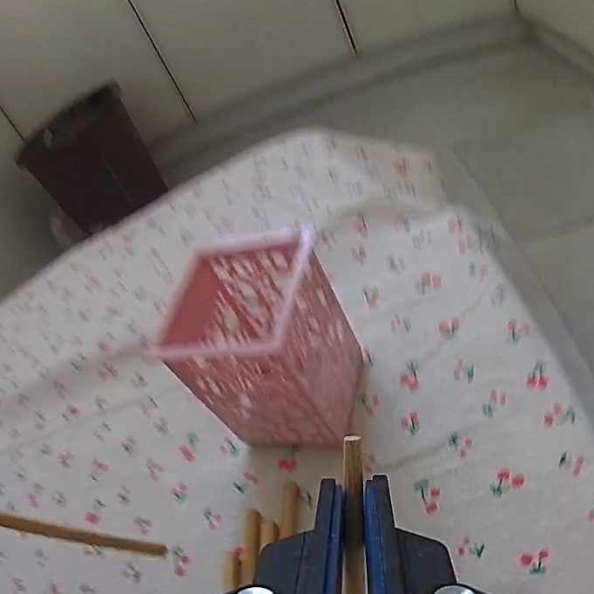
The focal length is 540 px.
Input: How far is the pink basket at [249, 346] from the cloth at [60, 421]?
A. 15 cm
B. 27 cm
C. 49 cm
Output: B
Input: Can you estimate how wide the pink basket at [249, 346] actually is?
A. 49 cm
B. 16 cm
C. 9 cm
D. 28 cm
Output: C
Input: So how far away from us is the pink basket at [249, 346] in this picture?
A. 49 cm
B. 23 cm
C. 103 cm
Output: B
Input: Where along the depth axis is the cloth at [60, 421], counting from the camera?
A. 40 cm
B. 21 cm
Output: A
